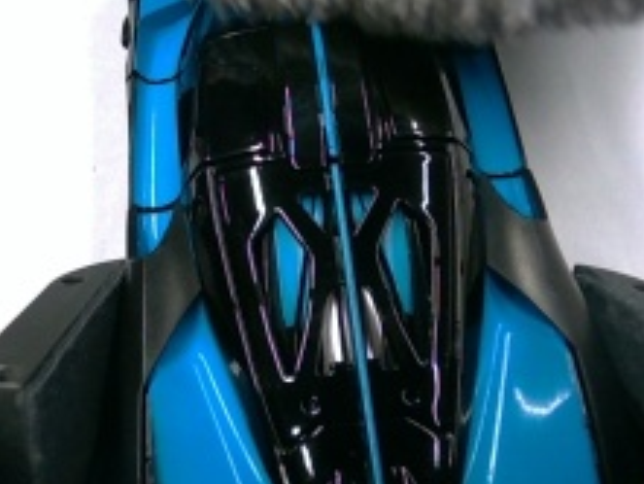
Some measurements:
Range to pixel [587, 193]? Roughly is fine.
123 mm

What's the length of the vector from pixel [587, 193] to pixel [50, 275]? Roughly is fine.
102 mm

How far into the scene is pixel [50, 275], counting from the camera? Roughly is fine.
113 mm

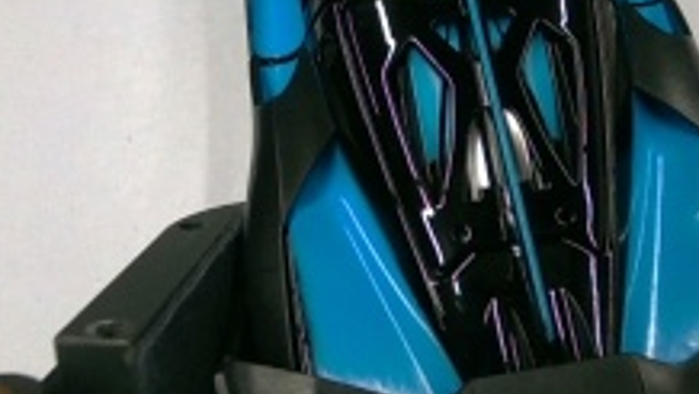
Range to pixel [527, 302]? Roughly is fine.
71 mm

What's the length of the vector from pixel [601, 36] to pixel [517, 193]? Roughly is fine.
24 mm

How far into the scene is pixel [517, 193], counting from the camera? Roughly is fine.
75 mm

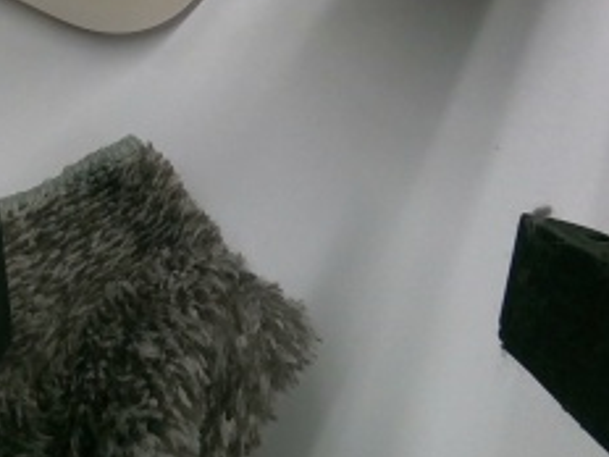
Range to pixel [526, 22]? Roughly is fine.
239 mm

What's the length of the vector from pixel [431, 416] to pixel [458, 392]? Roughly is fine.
11 mm

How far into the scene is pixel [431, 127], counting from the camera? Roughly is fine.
203 mm

